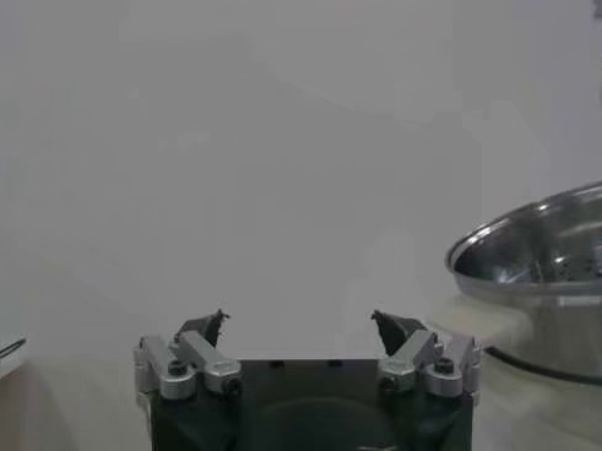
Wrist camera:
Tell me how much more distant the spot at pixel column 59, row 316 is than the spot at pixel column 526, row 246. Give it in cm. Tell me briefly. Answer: 21.3 cm farther.
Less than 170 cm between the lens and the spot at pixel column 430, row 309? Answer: yes
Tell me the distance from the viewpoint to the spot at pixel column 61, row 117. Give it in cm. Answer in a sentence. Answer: It's about 64.3 cm away.
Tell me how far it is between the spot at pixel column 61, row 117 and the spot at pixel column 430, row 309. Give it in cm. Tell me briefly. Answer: Approximately 70.0 cm.
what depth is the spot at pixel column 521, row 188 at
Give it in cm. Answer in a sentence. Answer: That's 68.5 cm.
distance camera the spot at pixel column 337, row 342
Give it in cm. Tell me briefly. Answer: Somewhere near 70.4 cm.
